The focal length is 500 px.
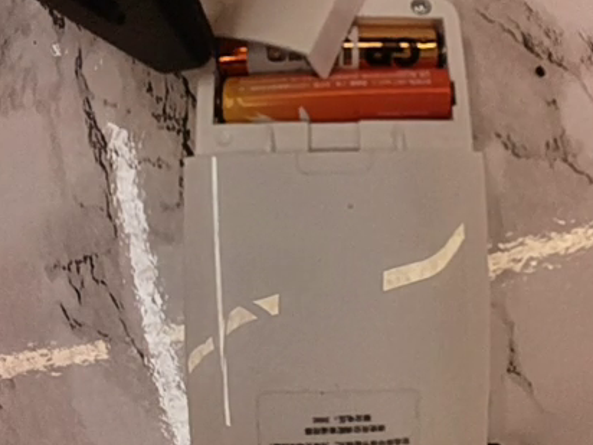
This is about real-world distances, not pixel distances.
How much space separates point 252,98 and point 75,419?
0.267 feet

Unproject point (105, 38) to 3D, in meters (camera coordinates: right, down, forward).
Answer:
(-0.035, -0.034, 0.083)

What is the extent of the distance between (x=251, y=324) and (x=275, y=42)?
0.05 metres

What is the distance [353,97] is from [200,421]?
0.211 ft

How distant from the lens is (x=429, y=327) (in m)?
0.08

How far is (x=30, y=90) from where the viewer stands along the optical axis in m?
0.11

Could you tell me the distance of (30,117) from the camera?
0.361 ft

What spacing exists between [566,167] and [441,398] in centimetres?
5.9

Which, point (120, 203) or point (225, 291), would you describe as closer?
point (225, 291)

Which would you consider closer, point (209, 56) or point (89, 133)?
point (209, 56)

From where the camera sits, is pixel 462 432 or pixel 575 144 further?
pixel 575 144

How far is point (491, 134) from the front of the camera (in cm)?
10.2

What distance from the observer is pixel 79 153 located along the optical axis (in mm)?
108

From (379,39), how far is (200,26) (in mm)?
35

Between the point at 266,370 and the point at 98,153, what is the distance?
2.47 inches

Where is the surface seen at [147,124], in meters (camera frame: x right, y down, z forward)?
(-0.034, -0.022, 0.107)

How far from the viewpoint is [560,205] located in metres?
0.10

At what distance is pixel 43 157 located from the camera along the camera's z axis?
0.356 ft

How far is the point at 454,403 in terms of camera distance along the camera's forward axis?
0.08 meters

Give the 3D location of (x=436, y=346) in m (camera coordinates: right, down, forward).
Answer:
(0.024, 0.021, 0.081)

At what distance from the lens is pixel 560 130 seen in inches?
3.96
